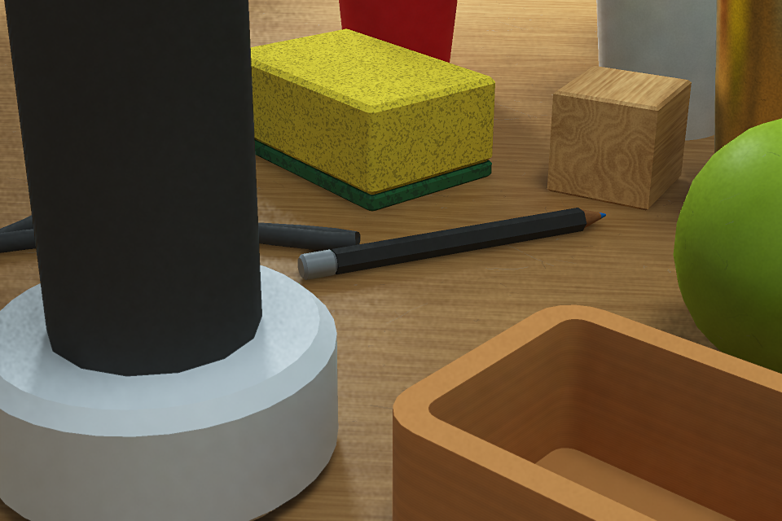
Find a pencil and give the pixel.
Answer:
(444, 242)

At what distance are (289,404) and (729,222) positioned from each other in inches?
4.75

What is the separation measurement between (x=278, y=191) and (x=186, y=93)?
0.703 ft

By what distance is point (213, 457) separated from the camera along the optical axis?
26.3 centimetres

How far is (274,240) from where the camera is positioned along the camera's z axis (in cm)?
41.5

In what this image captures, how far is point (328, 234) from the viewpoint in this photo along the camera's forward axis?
41.1cm

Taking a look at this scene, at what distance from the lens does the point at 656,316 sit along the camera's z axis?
373mm

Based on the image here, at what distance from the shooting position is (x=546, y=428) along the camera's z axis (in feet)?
0.973

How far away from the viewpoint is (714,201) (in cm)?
31.6

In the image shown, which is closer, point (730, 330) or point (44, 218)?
point (44, 218)

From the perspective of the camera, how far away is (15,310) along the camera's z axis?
0.299m

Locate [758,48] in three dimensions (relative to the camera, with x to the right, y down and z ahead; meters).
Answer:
(0.114, -0.066, 0.385)

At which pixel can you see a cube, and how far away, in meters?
(618, 136), 0.442 meters

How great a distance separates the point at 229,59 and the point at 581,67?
0.385m

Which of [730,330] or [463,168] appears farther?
[463,168]

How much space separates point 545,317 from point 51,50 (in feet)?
0.410

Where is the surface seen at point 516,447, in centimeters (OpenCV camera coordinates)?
(2.9, 4.3, 28.8)

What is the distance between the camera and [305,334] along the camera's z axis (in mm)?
289

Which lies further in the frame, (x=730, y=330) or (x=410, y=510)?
(x=730, y=330)
